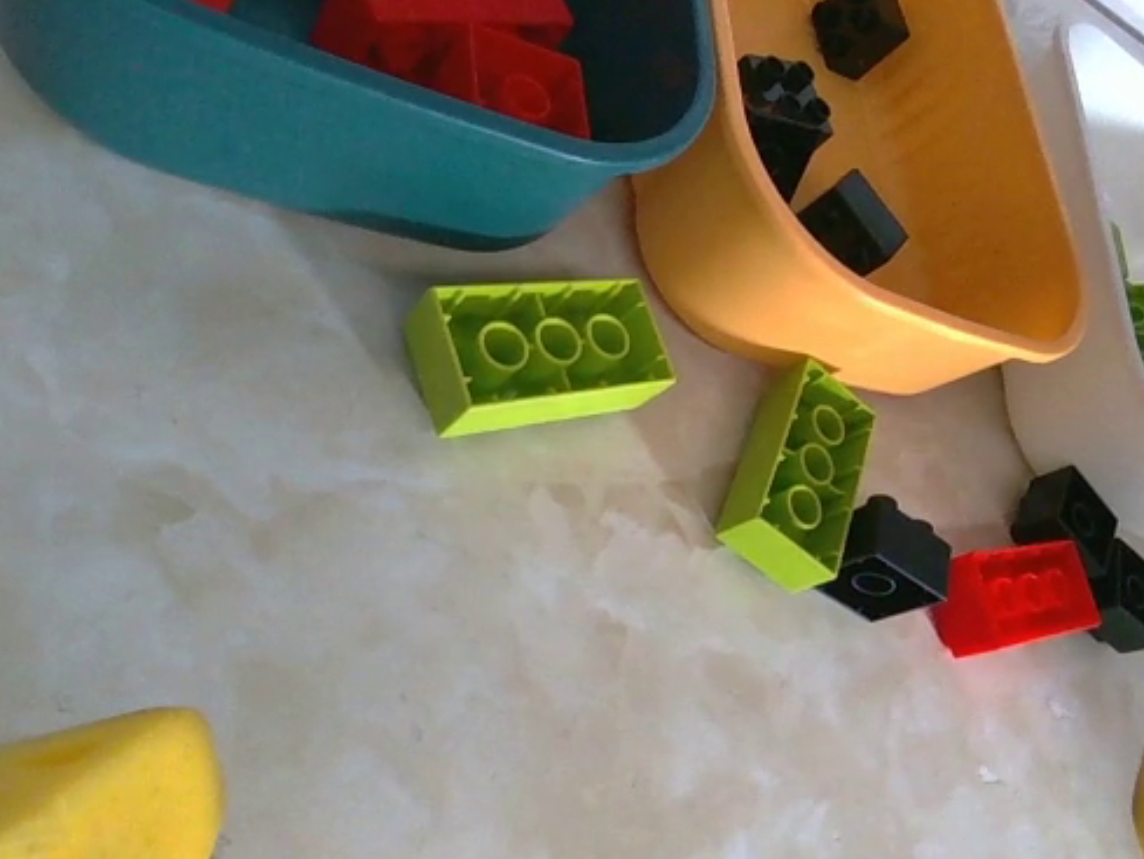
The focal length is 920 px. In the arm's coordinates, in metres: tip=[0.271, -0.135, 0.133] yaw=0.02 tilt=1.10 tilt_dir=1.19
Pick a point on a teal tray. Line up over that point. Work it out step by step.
Teal tray: pixel (209, 97)
Where the gripper would land: (304, 839)
Gap right in the picture ≈ -0.058 m
Gap up in the picture ≈ 0.125 m
Picture right, in the arm's axes = (cos(yaw), sin(yaw)) = (cos(0.02), sin(0.02)) = (1.000, 0.020)
Picture up, in the arm's axes = (-sin(yaw), cos(yaw)) = (-0.020, 1.000)
Move = gap right · picture right + gap up · picture up = -0.058 · (1.000, 0.020) + 0.125 · (-0.020, 1.000) = (-0.061, 0.124) m
Target = tip + move = (0.271, -0.135) + (-0.061, 0.124) = (0.210, -0.011) m
Distance to move = √((-0.061)² + 0.124²) = 0.138 m
Lined up already (within 0.02 m)? 0.138 ≥ 0.02, so no
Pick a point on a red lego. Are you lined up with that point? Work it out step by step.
Red lego: pixel (1016, 595)
Where the gripper would land: (304, 839)
Gap right in the picture ≈ 0.210 m
Gap up in the picture ≈ 0.084 m
Picture right, in the arm's axes = (cos(yaw), sin(yaw)) = (cos(0.02), sin(0.02)) = (1.000, 0.020)
Picture up, in the arm's axes = (-sin(yaw), cos(yaw)) = (-0.020, 1.000)
Move = gap right · picture right + gap up · picture up = 0.210 · (1.000, 0.020) + 0.084 · (-0.020, 1.000) = (0.208, 0.088) m
Target = tip + move = (0.271, -0.135) + (0.208, 0.088) = (0.479, -0.047) m
Distance to move = √(0.208² + 0.088²) = 0.226 m
Lined up (within 0.02 m)? 0.226 ≥ 0.02, so no
